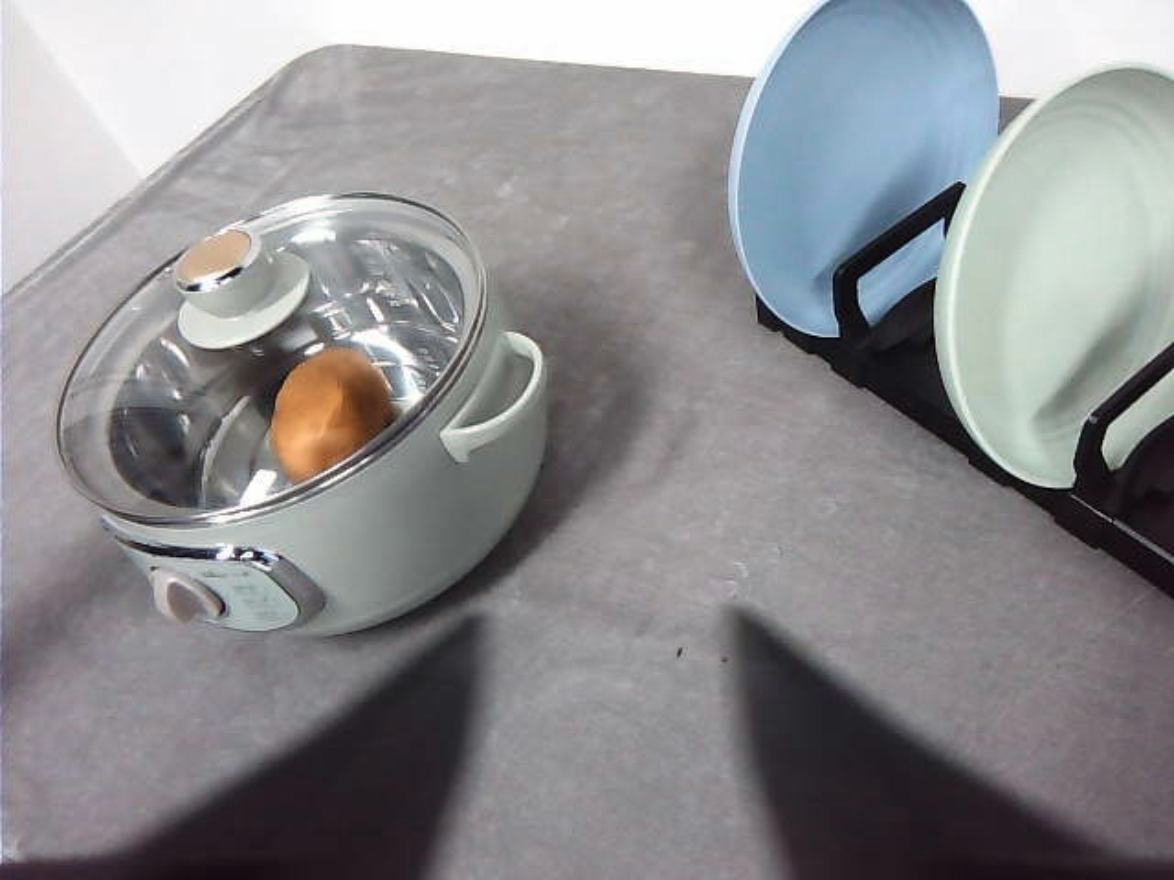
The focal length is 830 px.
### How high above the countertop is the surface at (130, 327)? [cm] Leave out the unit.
12.9

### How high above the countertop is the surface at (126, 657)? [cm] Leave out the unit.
0.0

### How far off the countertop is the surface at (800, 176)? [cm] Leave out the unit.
11.2

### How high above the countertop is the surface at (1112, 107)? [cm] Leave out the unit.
15.8

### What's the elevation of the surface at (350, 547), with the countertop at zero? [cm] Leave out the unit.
9.1

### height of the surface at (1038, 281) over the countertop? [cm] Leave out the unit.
9.5

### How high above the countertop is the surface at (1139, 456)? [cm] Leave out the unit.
2.7

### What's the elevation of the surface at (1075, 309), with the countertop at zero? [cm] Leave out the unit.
7.2

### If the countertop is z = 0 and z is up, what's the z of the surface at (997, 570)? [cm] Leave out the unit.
0.0

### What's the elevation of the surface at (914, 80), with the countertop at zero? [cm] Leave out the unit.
12.5

